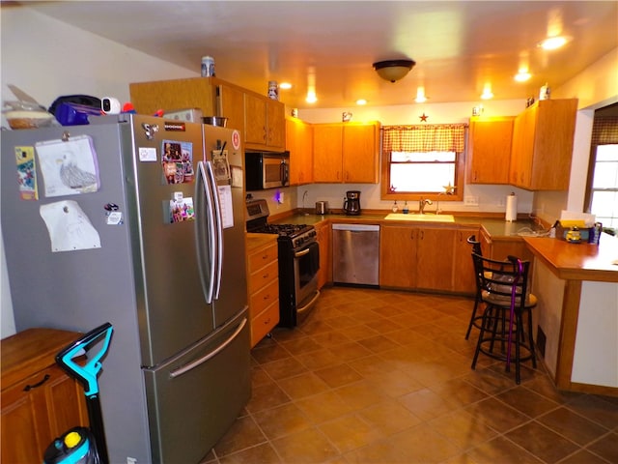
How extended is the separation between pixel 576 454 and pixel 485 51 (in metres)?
2.60

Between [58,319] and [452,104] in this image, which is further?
[452,104]

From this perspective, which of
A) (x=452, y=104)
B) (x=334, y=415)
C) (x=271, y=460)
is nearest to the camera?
(x=271, y=460)

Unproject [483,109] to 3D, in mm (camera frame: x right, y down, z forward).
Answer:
(2195, -1539, 4957)

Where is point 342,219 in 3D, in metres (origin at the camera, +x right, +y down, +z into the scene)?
(0.43, -0.15, 5.02)

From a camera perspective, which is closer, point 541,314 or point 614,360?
point 614,360

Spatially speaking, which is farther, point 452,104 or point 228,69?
point 452,104

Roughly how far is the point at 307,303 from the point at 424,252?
5.47 ft

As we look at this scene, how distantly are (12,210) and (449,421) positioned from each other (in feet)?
8.69

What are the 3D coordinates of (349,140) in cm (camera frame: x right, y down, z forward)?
(53, -120, 519)

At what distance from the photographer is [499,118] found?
472cm

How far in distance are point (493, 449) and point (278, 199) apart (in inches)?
142

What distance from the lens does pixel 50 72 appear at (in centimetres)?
216

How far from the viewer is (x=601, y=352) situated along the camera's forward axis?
2.64 meters

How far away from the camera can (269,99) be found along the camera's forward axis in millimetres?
3377

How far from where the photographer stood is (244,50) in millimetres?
2768

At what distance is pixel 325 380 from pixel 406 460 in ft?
2.99

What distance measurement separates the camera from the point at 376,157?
5.19 meters

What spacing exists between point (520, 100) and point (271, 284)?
3880 millimetres

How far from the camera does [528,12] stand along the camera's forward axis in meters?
2.11

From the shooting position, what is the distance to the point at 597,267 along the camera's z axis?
2539mm

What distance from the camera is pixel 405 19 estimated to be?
2.22 meters

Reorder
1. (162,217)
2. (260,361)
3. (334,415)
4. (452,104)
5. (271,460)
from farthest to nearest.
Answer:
1. (452,104)
2. (260,361)
3. (334,415)
4. (271,460)
5. (162,217)
